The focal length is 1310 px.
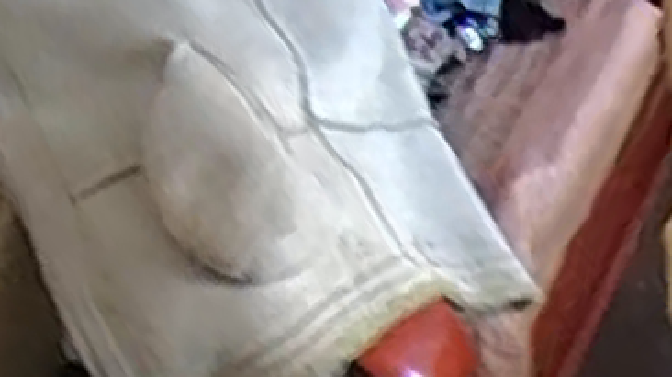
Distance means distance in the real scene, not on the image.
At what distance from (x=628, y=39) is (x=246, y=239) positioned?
0.781 metres

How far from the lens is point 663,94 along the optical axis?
1.688 m

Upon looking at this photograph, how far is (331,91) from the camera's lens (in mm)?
1036

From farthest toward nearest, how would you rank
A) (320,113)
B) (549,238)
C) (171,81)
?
(549,238), (320,113), (171,81)

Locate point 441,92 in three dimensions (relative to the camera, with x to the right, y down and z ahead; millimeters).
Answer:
(110, -101, 1393)

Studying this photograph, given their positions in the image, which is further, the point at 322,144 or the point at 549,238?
the point at 549,238

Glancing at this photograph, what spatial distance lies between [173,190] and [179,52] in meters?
0.143

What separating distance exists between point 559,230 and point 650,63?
31.6 centimetres

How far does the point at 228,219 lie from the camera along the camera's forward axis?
847mm

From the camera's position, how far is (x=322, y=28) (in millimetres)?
1038

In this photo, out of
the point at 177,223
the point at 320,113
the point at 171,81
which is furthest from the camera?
the point at 320,113

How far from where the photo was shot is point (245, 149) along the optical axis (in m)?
0.886

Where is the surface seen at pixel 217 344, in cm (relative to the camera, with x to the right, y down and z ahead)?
(-7.7, 10.1, 85.1)

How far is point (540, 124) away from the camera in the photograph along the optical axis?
1305 millimetres

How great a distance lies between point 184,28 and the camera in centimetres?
96.1

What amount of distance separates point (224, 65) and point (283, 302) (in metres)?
0.194

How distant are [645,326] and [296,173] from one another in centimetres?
77.6

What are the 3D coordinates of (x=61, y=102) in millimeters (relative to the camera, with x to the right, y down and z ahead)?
(-191, -60, 904)

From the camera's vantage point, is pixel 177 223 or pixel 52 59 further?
pixel 52 59

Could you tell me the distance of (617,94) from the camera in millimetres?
1416

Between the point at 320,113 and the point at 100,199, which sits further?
the point at 320,113

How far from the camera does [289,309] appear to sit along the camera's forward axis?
859 mm

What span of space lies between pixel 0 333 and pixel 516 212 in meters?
0.509
